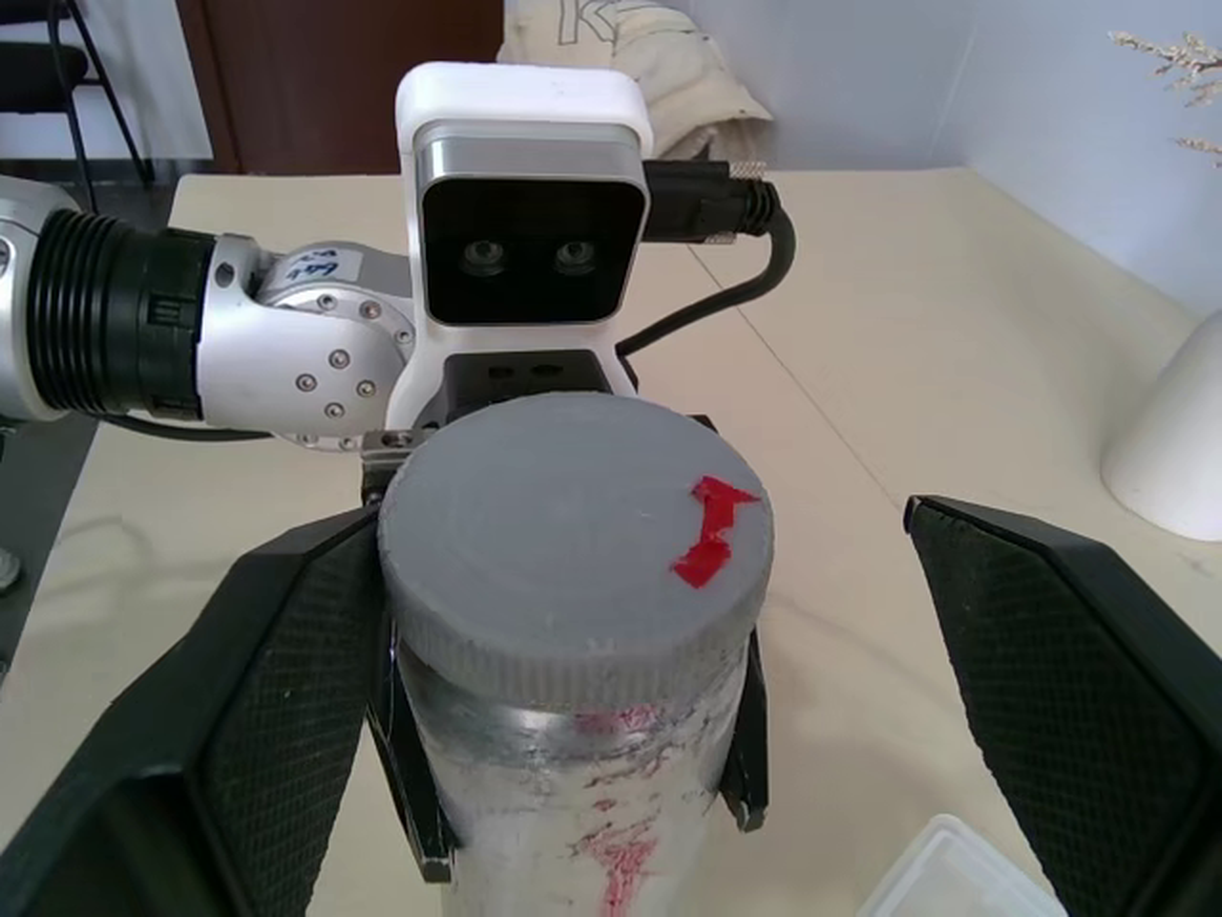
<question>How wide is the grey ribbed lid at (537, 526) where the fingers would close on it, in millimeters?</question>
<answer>44 millimeters</answer>
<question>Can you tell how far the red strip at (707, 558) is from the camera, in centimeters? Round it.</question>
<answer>8 centimeters</answer>
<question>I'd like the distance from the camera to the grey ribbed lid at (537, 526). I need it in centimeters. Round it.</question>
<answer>9 centimeters</answer>
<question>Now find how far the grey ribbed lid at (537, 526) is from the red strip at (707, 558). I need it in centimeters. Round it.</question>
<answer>2 centimeters</answer>
